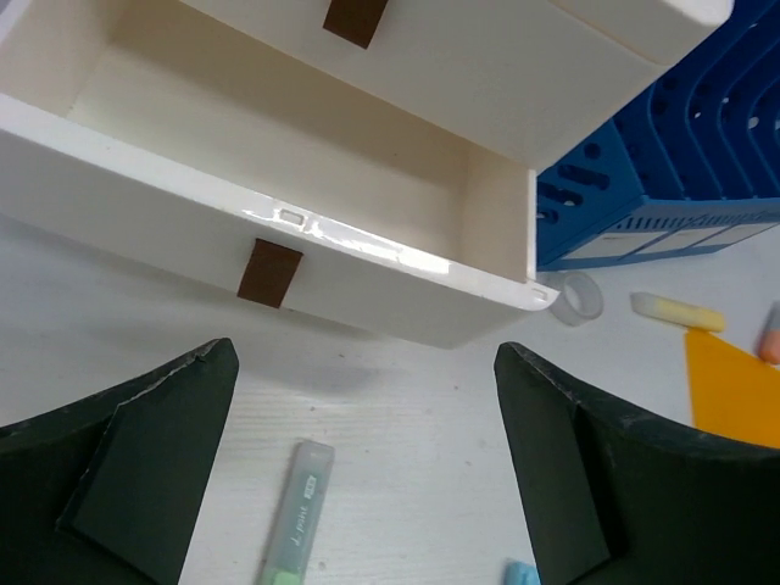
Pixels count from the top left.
Input: If one sentence says the yellow highlighter seen at (651, 305) is not left of centre and another says the yellow highlighter seen at (651, 305) is not right of centre, which sentence is correct, the first or the second?
A. the second
B. the first
Output: B
Input: In a mirror-image copy of this picture, where would the green highlighter seen at (285, 563) be relative to the yellow highlighter seen at (651, 305): right or left?
A. left
B. right
Output: B
Input: If pixels are streamed from the bottom row upward, does the green highlighter seen at (285, 563) arrive after the yellow highlighter seen at (651, 305)?
A. no
B. yes
Output: A
Input: Does the yellow highlighter seen at (651, 305) miss out on being the less distant of it and the green highlighter seen at (285, 563) from the lens?
A. yes
B. no
Output: A
